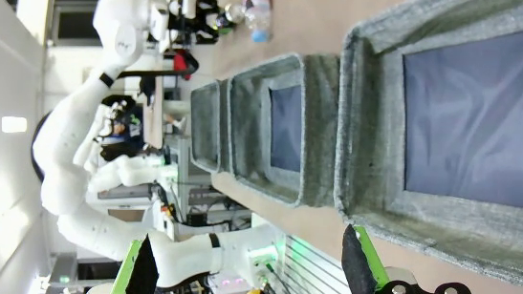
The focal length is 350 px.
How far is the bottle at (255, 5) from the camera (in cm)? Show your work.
Physical size: about 5.6 cm
Edges: (244, 5), (271, 5)
Size in the image = 271 - 244 = 27 px
Distance = focal length * physical size / size in the image = 350 * 5.6 / 27 = 72.6 cm
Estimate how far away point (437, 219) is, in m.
0.317
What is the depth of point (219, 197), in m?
2.616
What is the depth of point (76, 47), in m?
5.237
